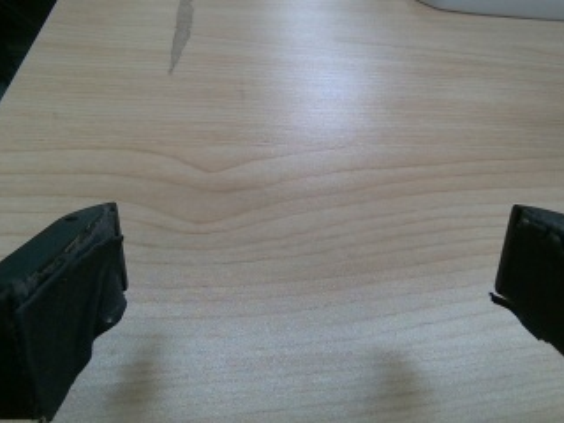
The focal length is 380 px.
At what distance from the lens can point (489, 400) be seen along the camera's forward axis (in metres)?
0.114

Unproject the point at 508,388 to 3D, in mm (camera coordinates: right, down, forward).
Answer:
(69, 54, 117)

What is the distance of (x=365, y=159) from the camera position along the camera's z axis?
0.174 m

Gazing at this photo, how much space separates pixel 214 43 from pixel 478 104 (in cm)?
15.3

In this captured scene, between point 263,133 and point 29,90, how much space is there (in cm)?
11.3

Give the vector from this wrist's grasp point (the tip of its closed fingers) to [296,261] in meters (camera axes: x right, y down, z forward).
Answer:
(-0.002, 0.016, 0.024)

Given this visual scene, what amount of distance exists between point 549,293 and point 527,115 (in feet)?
0.549

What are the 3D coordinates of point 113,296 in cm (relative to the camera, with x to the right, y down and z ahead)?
(-3.7, 1.9, 8.2)

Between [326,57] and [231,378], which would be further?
[326,57]

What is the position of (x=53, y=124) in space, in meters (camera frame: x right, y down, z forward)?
(-0.100, -0.038, 0.164)

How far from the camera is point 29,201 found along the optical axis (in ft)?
0.452

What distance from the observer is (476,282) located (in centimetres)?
13.9

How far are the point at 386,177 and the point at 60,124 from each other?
14.5 centimetres

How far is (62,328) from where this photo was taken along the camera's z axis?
0.211 feet

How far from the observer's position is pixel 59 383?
6.4 cm

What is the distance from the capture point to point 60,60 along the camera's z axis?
0.634ft

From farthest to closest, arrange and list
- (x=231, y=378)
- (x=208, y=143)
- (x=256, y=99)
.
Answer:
(x=256, y=99) → (x=208, y=143) → (x=231, y=378)

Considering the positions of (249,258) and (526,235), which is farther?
(249,258)

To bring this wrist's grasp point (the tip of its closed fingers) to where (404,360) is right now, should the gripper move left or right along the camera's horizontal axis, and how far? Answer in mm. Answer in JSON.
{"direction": "right", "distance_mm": 31}

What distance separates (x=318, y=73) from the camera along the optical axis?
21.3 cm

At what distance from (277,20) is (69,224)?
217mm

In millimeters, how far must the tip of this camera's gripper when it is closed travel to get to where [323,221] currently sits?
38

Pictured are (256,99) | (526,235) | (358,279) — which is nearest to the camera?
(526,235)

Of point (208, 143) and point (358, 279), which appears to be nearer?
point (358, 279)

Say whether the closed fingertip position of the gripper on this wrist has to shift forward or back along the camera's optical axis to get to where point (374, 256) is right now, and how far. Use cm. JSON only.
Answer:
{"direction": "forward", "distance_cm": 2.9}

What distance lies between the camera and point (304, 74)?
0.690ft
